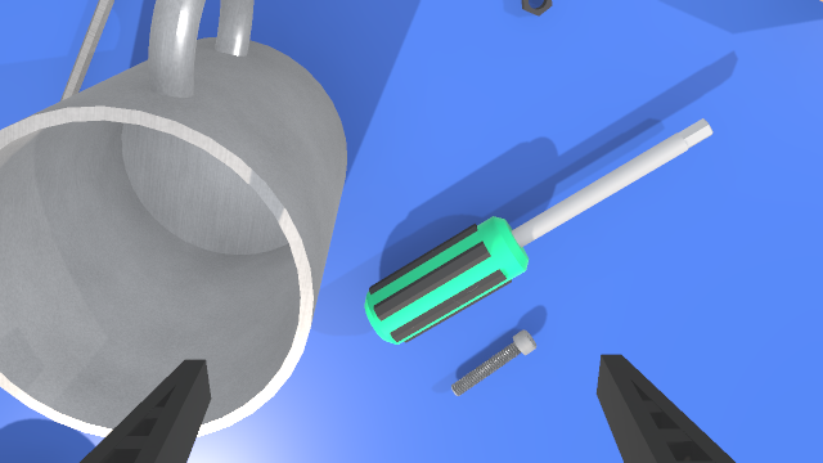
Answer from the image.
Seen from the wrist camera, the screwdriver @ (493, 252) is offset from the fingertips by 1.3 inches right.
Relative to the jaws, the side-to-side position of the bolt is 1.5 inches right.
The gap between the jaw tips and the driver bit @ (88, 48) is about 6.9 inches.
